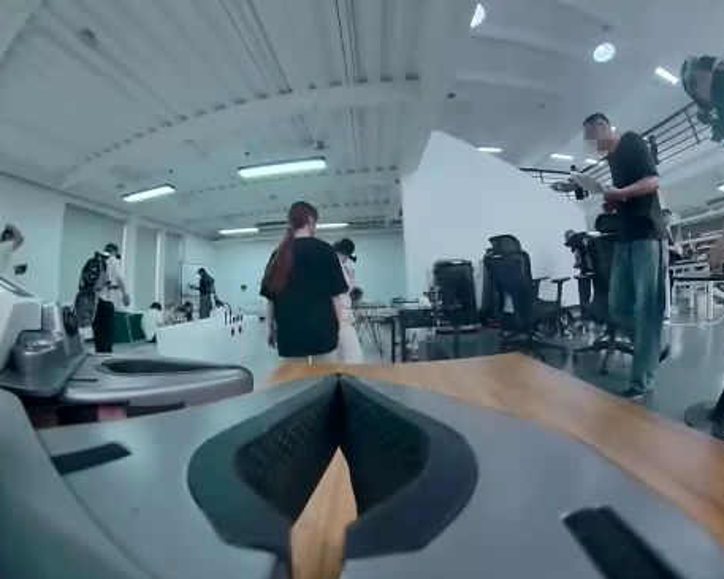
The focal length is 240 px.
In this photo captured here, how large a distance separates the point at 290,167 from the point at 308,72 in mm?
1285

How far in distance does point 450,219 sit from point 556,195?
9.884 ft

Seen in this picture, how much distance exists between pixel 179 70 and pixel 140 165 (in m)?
2.23

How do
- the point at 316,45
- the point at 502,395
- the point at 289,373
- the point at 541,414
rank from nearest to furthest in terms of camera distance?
1. the point at 541,414
2. the point at 502,395
3. the point at 289,373
4. the point at 316,45

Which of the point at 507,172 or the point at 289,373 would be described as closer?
the point at 289,373

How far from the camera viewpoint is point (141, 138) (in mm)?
1905

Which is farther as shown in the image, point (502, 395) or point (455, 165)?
point (455, 165)

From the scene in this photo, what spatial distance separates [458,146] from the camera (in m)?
3.81

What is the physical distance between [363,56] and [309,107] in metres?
0.68

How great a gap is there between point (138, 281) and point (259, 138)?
15.584 feet

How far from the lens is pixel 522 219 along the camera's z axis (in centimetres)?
388.8

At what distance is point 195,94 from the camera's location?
5.093 feet

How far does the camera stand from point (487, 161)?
389.2 centimetres

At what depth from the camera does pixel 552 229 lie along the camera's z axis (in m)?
4.03

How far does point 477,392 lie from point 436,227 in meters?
3.22

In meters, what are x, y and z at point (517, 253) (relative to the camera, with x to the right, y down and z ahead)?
(1.284, -0.273, 1.788)

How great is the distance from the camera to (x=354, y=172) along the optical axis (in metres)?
3.76

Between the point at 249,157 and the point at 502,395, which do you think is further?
the point at 249,157

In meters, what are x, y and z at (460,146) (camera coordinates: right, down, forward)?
(1.870, -2.586, 3.819)

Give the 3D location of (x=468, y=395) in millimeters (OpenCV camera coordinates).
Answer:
(300, 303, 635)

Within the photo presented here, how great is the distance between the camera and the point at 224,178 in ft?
11.38

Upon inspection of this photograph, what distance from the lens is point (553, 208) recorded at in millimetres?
4102

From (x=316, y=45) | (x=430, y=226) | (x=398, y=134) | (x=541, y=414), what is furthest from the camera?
(x=430, y=226)
